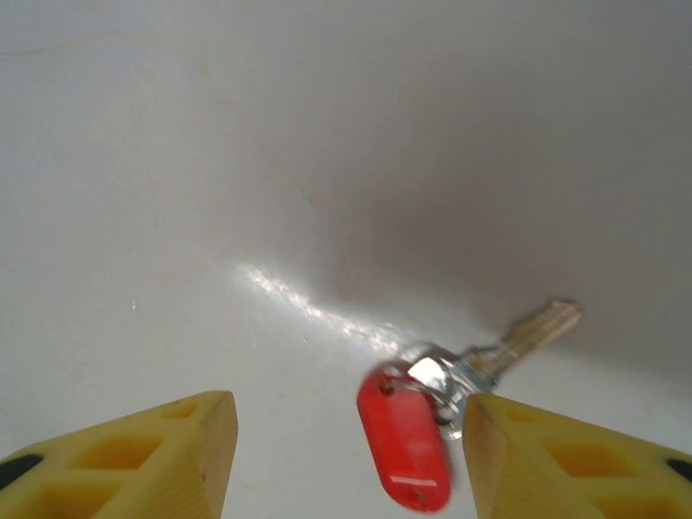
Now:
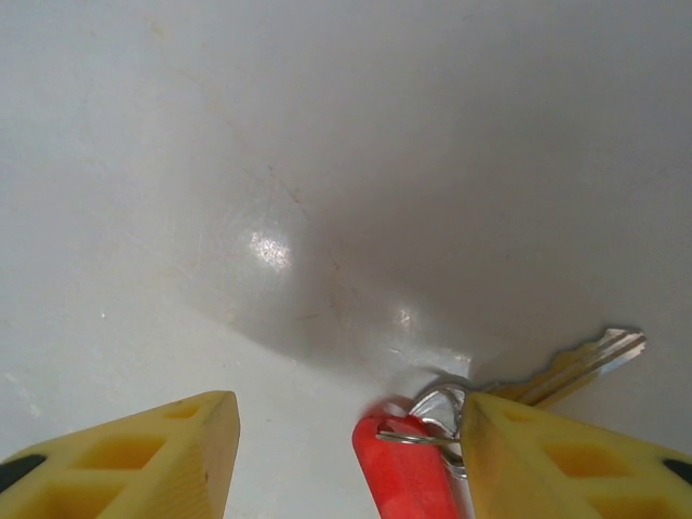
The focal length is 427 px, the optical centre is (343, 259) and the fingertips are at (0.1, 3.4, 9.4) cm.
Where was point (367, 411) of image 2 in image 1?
[370, 374]
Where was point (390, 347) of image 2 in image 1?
[389, 324]
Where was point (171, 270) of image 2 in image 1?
[201, 265]
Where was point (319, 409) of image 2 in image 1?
[327, 380]
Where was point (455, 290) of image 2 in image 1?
[440, 274]
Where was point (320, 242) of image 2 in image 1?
[329, 237]
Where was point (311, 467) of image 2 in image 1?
[320, 435]
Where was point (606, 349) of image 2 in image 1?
[552, 319]
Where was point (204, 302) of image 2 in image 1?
[228, 291]
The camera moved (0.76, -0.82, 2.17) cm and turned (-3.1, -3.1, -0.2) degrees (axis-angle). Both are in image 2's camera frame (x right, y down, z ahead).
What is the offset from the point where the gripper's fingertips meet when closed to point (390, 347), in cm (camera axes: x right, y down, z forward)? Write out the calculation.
Match in image 1: (389, 324)
Lens distortion: small
Without the rotation = (389, 324) rotated by (3.1, 3.1, 0.2) degrees = (412, 301)
Parallax in y = 301 - 347 = -46 px
Pixels from centre = 301 - 259 = 42 px
Depth = (focal length · move down - pixels from centre · move ahead) / parallax = (427 · (-0.82) - 42 · 2.17) / (-46) = (-350.14 - 91.14) / (-46) = -441.28 / (-46) = 9.6 cm
Right of the camera = (x - centre x) · depth / focal length = (390 - 343) · 9.6 / 427 = 1.1 cm
Down from the camera = (y - centre y) · depth / focal length = (347 - 259) · 9.6 / 427 = 2.0 cm
From the fingertips = (right, down, depth) - fingertips = (1.1, 2.0, 9.6) - (0.1, 3.4, 9.4) = (1.0, -1.4, 0.2) cm
Between the fingers? maybe
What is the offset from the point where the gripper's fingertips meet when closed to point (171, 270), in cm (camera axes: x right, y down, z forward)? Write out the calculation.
Match in image 1: (201, 265)
Lens distortion: small
Without the rotation = (201, 265) rotated by (3.1, 3.1, 0.2) degrees = (226, 242)
Parallax in x = 226 - 171 = 55 px
Pixels from centre = 226 - 343 = -117 px
Depth = (focal length · move right - pixels from centre · move ahead) / parallax = (427 · 0.76 - (-117) · 2.17) / 55 = (324.52 - (-253.89)) / 55 = 578.41 / 55 = 10.5 cm
Right of the camera = (x - centre x) · depth / focal length = (171 - 343) · 10.5 / 427 = -4.2 cm
Down from the camera = (y - centre y) · depth / focal length = (270 - 259) · 10.5 / 427 = 0.3 cm
From the fingertips = (right, down, depth) - fingertips = (-4.2, 0.3, 10.5) - (0.1, 3.4, 9.4) = (-4.3, -3.1, 1.1) cm
Between the fingers? no
